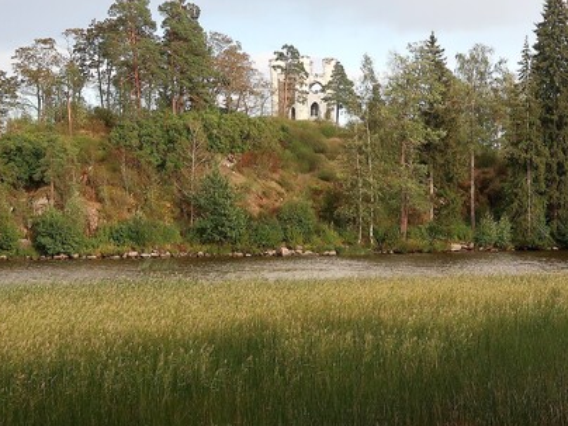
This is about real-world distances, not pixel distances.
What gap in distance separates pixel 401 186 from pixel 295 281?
45834 millimetres

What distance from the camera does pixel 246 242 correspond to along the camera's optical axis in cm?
7296

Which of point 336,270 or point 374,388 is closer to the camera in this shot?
point 374,388

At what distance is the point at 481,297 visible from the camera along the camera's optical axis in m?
23.6

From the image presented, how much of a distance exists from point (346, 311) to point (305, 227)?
54.4 metres

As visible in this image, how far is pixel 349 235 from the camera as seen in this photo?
7512 cm

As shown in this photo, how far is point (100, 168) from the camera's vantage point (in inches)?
3104

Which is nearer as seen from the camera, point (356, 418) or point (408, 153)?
point (356, 418)

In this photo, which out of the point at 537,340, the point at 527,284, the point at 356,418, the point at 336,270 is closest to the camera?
the point at 356,418

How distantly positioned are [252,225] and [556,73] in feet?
96.1

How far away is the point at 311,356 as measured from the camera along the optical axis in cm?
1505

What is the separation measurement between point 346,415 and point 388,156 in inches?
2607

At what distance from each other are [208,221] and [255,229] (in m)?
3.85

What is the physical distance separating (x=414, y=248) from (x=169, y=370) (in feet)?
197

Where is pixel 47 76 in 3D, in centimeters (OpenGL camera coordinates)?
(-2109, 1227, -8295)

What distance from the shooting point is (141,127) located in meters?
79.7

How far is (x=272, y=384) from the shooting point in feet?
44.2

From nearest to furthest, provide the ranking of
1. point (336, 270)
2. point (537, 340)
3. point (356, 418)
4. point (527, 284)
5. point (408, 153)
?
point (356, 418)
point (537, 340)
point (527, 284)
point (336, 270)
point (408, 153)

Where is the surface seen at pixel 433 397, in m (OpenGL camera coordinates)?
(2.14, -2.64, -12.49)

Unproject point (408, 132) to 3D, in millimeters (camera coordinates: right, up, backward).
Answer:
(10804, 6946, -76028)

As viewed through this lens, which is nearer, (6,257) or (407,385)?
(407,385)

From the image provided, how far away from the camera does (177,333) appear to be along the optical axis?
17368 mm

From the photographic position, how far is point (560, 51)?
247ft
